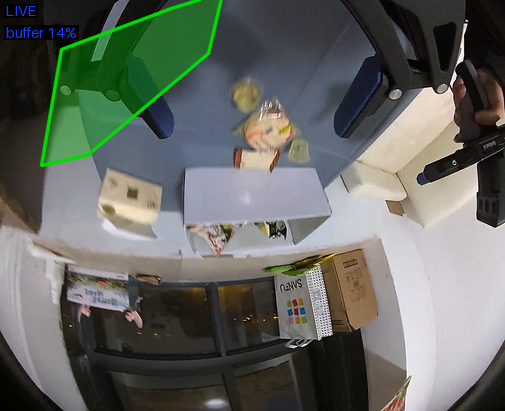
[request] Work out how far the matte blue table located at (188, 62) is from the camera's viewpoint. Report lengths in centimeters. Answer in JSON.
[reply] {"value_cm": 19.2}
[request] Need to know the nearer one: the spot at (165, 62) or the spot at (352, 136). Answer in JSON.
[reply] {"value": "spot at (165, 62)"}
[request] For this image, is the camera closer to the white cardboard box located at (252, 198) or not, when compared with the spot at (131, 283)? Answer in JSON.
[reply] {"value": true}
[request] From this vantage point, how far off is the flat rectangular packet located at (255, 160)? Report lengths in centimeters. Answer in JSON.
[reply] {"value_cm": 35.6}
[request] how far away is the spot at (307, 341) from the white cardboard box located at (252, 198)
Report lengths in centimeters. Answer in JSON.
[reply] {"value_cm": 85.1}
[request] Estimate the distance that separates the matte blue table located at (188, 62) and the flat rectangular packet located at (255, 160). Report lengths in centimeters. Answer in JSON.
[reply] {"value_cm": 21.0}
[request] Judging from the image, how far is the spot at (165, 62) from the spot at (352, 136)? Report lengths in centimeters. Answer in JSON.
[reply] {"value_cm": 35.9}
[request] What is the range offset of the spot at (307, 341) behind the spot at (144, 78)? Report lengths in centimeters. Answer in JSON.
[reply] {"value_cm": 65.5}
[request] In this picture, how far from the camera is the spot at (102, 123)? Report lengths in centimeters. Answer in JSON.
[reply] {"value_cm": 22.4}
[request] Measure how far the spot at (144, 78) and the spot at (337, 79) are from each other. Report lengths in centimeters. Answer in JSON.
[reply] {"value_cm": 27.5}
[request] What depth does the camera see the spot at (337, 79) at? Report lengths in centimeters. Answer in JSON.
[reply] {"value_cm": 24.1}
